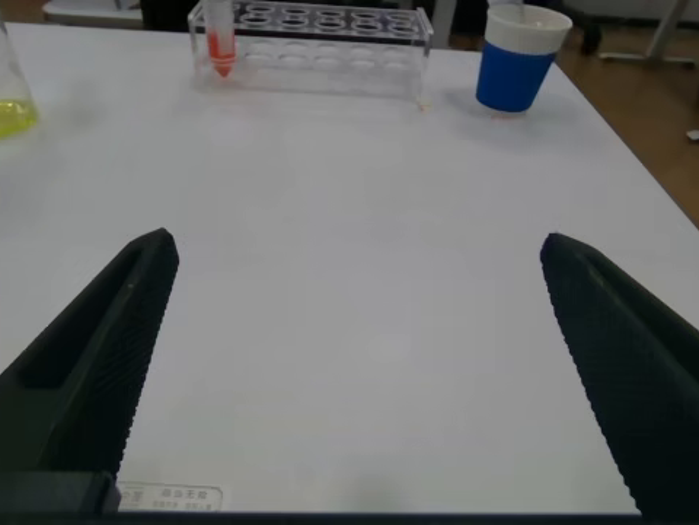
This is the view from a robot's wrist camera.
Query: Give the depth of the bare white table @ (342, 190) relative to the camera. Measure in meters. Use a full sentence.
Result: The bare white table @ (342, 190) lies at roughly 0.387 m from the camera.
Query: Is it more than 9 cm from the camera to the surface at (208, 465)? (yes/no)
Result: yes
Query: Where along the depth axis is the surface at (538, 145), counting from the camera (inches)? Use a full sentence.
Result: Looking through the camera, the surface at (538, 145) is about 18.4 in away.
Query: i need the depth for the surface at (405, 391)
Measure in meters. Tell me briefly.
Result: The depth of the surface at (405, 391) is 0.257 m.
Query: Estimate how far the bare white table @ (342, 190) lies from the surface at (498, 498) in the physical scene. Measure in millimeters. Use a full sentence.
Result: The direct distance between the surface at (498, 498) and the bare white table @ (342, 190) works out to 247 mm.
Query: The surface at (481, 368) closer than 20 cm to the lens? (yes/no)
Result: no
